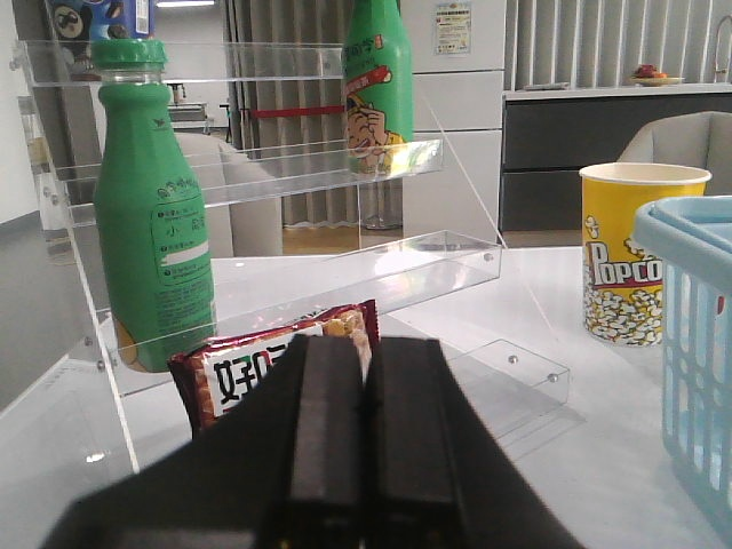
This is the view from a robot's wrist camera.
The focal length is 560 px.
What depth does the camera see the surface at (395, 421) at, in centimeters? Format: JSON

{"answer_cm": 8.1}

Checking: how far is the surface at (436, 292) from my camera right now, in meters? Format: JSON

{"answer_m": 0.491}

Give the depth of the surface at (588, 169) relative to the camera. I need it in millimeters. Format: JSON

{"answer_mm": 607}

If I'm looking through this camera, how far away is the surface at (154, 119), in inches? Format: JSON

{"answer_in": 13.4}

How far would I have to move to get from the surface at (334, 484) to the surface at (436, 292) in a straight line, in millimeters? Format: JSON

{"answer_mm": 426}

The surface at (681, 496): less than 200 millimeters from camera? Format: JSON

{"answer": false}

